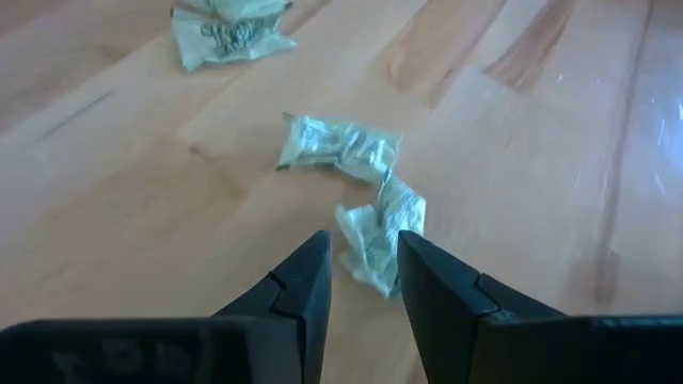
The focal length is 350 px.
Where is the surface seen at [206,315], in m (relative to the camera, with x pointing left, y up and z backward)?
(0.044, -0.042, -0.117)

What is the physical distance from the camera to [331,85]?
6.89 inches

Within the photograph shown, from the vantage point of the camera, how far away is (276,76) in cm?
17.1

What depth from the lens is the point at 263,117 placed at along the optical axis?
0.158m

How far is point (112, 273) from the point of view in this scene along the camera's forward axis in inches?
4.61

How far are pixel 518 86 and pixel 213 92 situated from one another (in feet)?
0.553

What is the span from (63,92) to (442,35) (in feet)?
0.650

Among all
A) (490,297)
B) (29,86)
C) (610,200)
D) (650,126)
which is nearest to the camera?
(490,297)

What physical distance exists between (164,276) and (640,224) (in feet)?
0.711

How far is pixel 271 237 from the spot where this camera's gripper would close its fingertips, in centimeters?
4.4

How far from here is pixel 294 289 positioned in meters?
0.068

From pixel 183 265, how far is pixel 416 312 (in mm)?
82

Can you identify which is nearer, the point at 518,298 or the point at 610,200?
the point at 518,298

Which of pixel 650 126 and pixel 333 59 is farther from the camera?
pixel 650 126

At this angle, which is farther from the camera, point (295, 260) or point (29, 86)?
point (29, 86)

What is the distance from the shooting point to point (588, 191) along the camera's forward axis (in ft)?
0.575

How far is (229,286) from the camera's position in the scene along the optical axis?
122 mm

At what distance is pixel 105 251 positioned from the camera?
12.0cm

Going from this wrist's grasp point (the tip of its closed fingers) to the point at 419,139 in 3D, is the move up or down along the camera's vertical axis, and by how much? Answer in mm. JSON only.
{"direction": "up", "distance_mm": 43}

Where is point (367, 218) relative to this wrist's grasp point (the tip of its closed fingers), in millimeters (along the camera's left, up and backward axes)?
(0, 8, -21)

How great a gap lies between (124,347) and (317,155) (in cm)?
11.6

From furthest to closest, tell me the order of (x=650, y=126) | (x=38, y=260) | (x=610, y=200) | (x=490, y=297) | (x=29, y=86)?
(x=650, y=126) > (x=610, y=200) > (x=29, y=86) > (x=38, y=260) > (x=490, y=297)

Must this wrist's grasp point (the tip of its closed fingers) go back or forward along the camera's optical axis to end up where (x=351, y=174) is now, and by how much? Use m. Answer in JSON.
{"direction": "forward", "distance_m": 0.041}

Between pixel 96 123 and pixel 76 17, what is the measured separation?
0.212 feet

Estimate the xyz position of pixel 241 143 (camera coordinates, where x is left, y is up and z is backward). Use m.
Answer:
(0.042, 0.020, -0.150)

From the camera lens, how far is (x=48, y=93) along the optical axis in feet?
0.469

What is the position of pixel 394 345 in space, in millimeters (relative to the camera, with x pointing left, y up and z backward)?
(-20, -55, -123)
